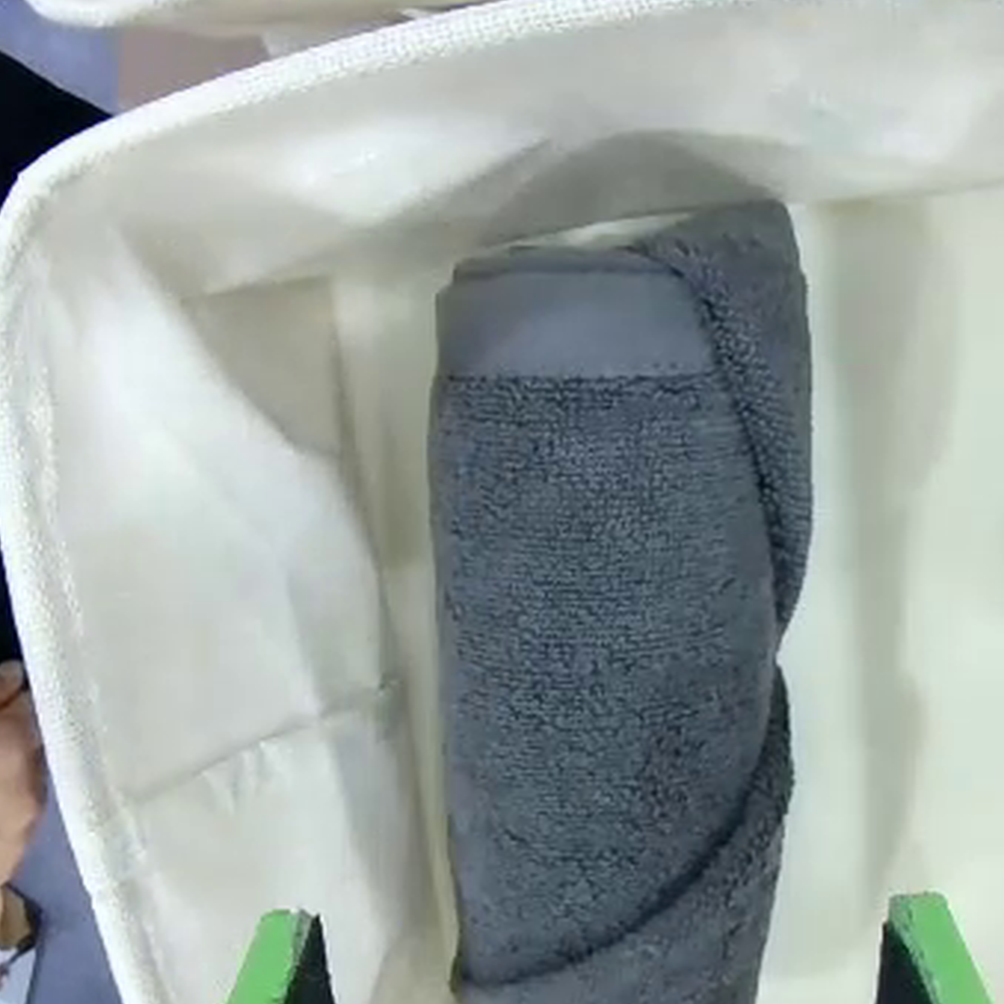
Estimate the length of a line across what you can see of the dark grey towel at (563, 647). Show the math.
True span ≈ 7.8 cm
Endpoints: (439, 647), (780, 647)
Span in the image = 780 − 439 = 341 px
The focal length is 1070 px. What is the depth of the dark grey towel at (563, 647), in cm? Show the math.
Distance from the camera = focal length × true span / span in the image = 1070 × 7.8 / 341 = 24.5 cm
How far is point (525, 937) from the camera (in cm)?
25.3
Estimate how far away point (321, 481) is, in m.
0.269
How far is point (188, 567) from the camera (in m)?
0.227
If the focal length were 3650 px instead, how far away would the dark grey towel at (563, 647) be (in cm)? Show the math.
Distance from the camera = focal length × true span / span in the image = 3650 × 7.8 / 341 = 83.5 cm
